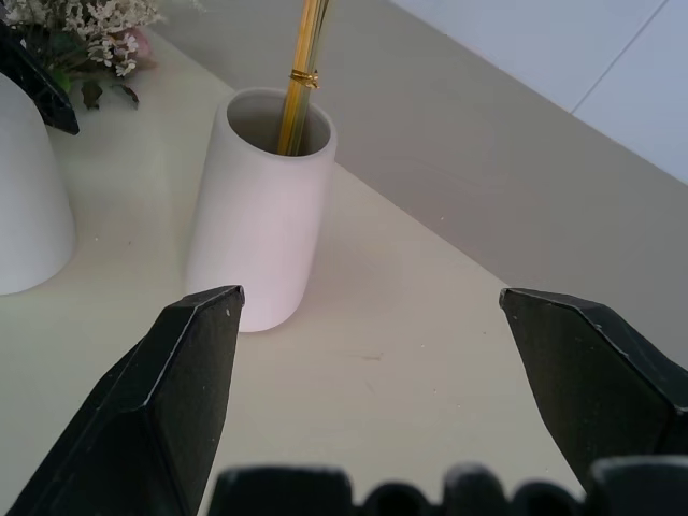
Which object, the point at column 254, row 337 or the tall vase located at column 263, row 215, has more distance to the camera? point at column 254, row 337
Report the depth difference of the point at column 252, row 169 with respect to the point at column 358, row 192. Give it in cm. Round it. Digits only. -22
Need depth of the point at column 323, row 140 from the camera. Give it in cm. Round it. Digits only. 21
